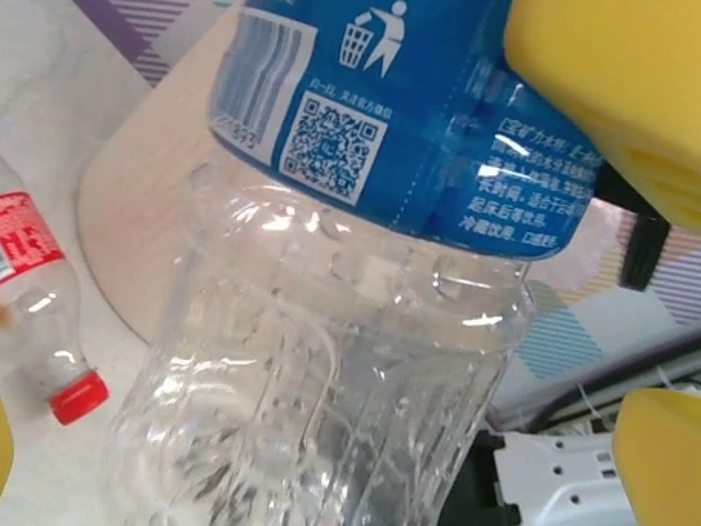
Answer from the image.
Please check if the fingers are aligned to the blue label at <408, 56> within 3 centimeters. (Y/N) N
Relative to my gripper, is the pale pink bin at <131, 225> on the left or the right? Reply in plain English. With respect to the fingers, the pale pink bin at <131, 225> is located on the left.
Project the fingertip-to-blue label at <408, 56> vector onto the approach axis: how long is it? Reply in plain English. The remaining forward travel before the fingers are even with the blue label at <408, 56> is 1.8 centimeters.
How far forward along the tool axis does the pale pink bin at <131, 225> sit relative to the gripper's fingertips? Reply in plain English. To be level with the pale pink bin at <131, 225>, the gripper must still advance 28.2 centimeters.
